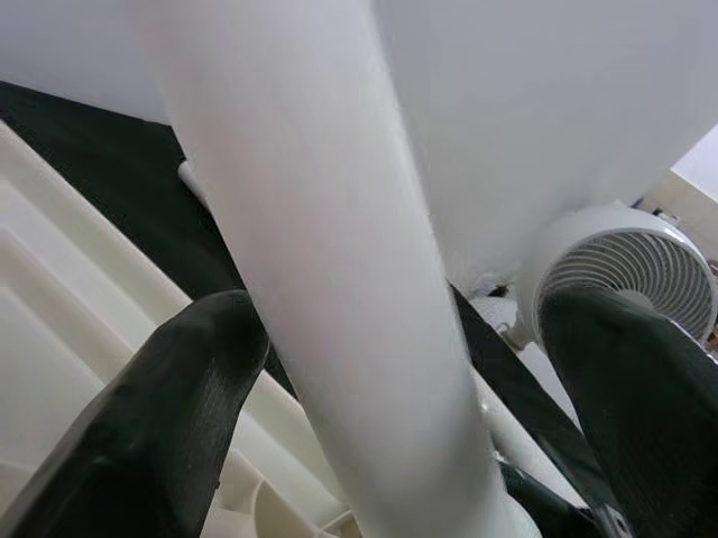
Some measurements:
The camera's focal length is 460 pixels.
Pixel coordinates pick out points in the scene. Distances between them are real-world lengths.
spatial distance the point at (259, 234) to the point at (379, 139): 0.9 in
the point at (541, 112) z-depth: 30.9 in
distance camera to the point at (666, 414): 2.5 in
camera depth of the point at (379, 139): 2.7 in
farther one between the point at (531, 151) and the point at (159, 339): the point at (531, 151)
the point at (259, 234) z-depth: 2.7 in
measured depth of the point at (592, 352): 3.2 in
